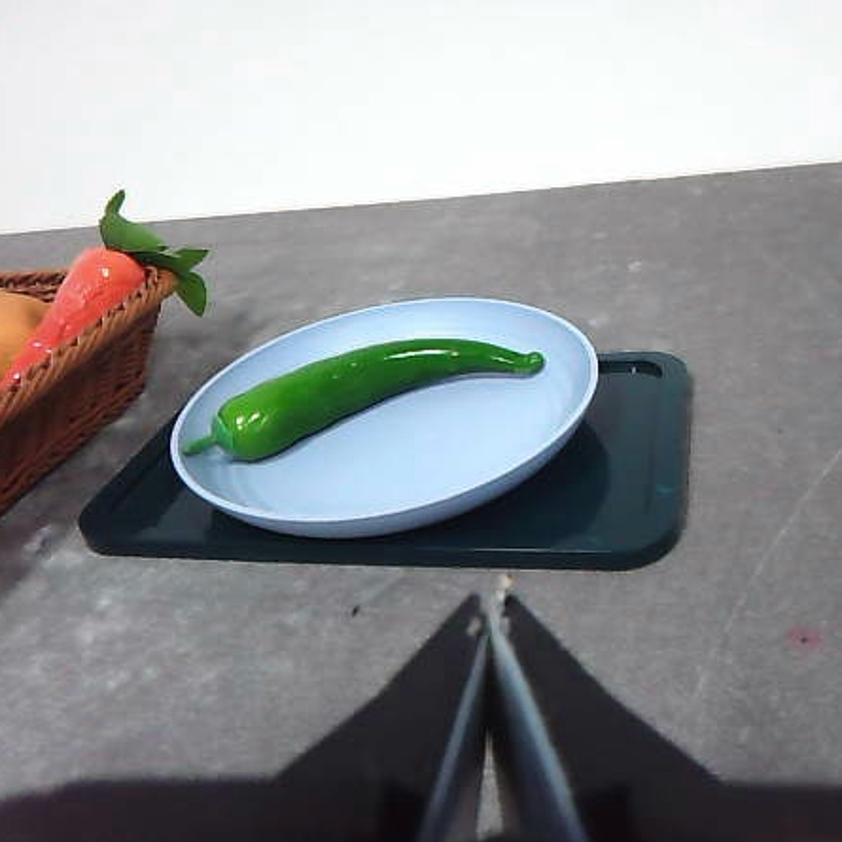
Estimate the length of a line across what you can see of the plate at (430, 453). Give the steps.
Real size ~ 19.0 cm
Opposite edges: (176, 471), (596, 366)
Apparent size = sqrt((596 - 176)**2 + (471 - 366)**2) = 433 px
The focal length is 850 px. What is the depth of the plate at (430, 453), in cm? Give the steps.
Depth = focal length * real size / apparent size = 850 * 19.0 / 433 = 37.3 cm
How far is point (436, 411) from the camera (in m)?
0.425
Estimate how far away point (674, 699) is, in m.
0.264
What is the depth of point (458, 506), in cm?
33.0
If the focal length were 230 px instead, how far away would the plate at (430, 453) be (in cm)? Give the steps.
Depth = focal length * real size / apparent size = 230 * 19.0 / 433 = 10.1 cm
